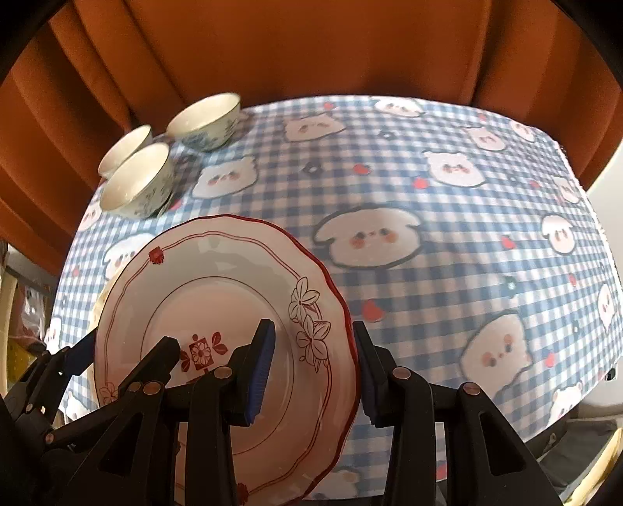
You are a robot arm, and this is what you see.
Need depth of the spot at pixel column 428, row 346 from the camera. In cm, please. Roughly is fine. 19 cm
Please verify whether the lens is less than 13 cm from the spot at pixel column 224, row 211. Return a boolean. false
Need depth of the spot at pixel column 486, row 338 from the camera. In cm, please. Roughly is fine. 19 cm
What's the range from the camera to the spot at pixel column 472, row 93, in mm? 322 mm
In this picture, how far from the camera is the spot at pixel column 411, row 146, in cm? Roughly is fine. 31 cm
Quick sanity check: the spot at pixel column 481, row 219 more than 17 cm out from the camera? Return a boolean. true
